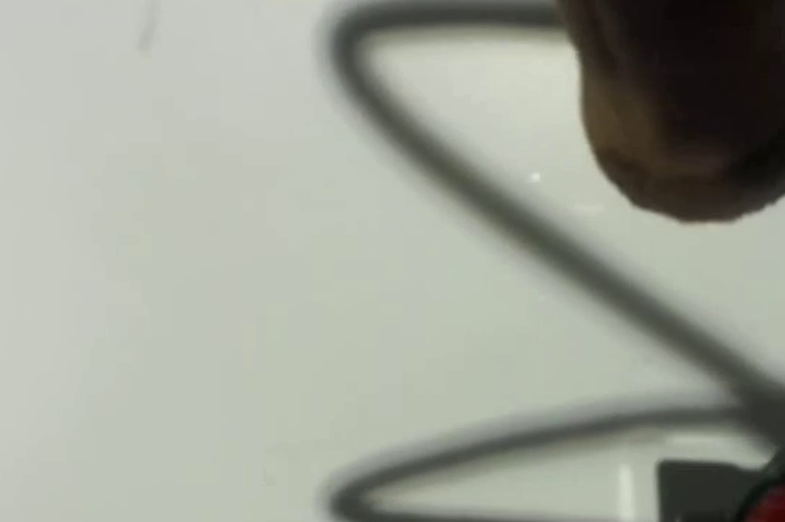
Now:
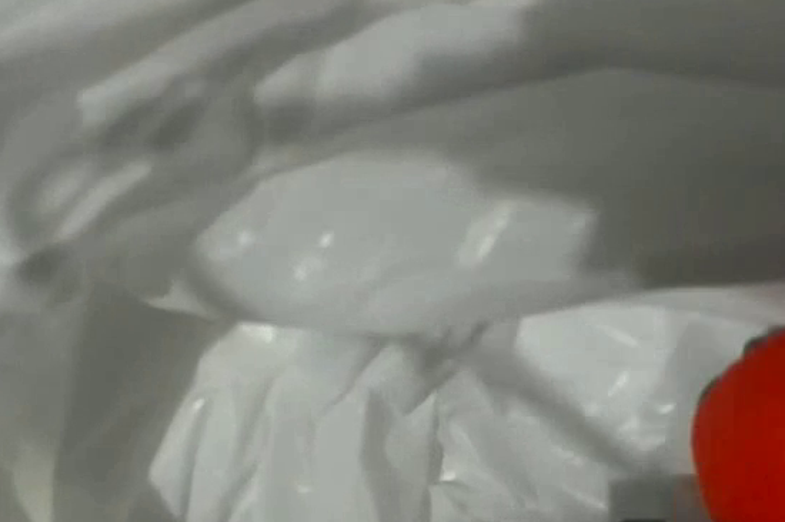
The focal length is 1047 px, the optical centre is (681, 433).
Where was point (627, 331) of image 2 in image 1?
out of view
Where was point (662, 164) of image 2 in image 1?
out of view
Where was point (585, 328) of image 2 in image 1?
out of view
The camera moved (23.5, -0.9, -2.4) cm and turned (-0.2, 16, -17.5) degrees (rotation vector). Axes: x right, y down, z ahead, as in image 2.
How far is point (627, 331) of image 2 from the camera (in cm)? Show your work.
In image 1: out of view, so can't triangulate
Depth by eye ≈ 18.1 cm
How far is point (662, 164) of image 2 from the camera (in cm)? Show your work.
In image 1: out of view, so can't triangulate
Depth by eye ≈ 11.8 cm
